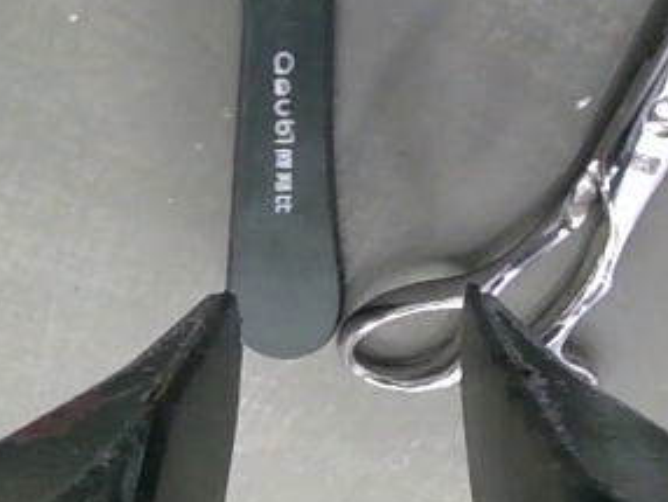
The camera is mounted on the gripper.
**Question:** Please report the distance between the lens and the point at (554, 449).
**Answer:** I'd estimate 8.6 centimetres.

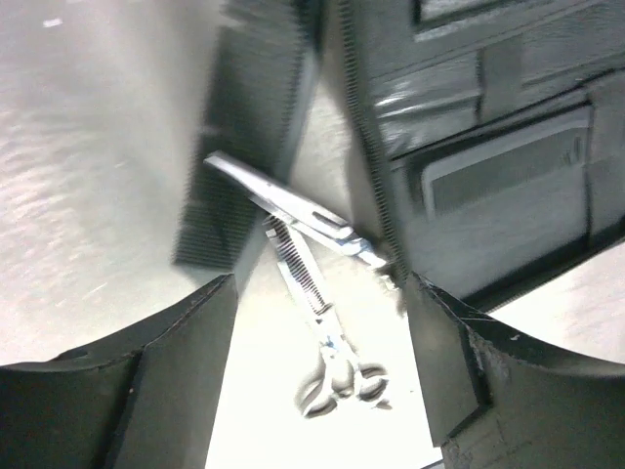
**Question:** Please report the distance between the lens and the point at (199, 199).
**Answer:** I'd estimate 14.5 centimetres.

